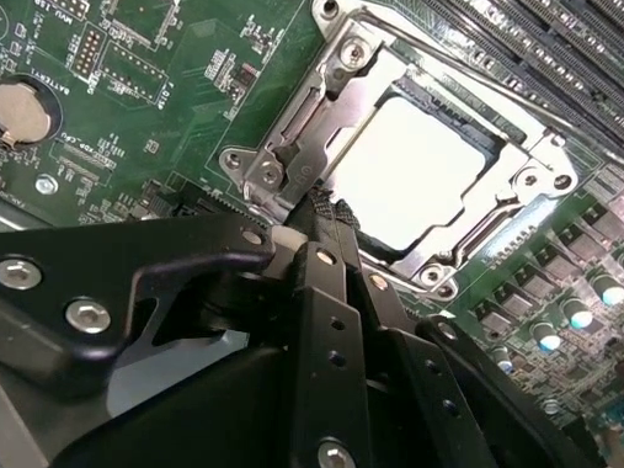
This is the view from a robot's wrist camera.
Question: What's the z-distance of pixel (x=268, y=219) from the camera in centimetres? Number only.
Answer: 17.4

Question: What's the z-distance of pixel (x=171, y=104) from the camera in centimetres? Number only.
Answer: 15.5

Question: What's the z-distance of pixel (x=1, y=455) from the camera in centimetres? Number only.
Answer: 6.4

